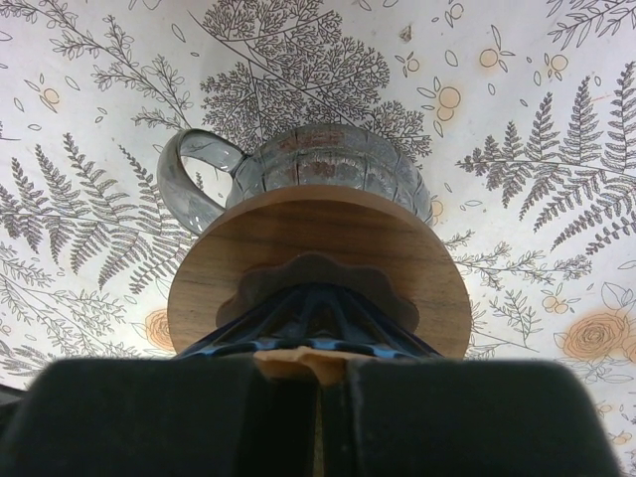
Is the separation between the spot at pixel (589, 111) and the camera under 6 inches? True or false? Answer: false
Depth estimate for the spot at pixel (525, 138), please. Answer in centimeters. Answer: Roughly 20.2 centimeters from the viewpoint.
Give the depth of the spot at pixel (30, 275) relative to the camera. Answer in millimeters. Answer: Approximately 253 millimeters.
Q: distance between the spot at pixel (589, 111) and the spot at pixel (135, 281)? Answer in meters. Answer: I get 0.279 meters.
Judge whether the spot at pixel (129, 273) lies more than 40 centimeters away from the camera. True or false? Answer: false
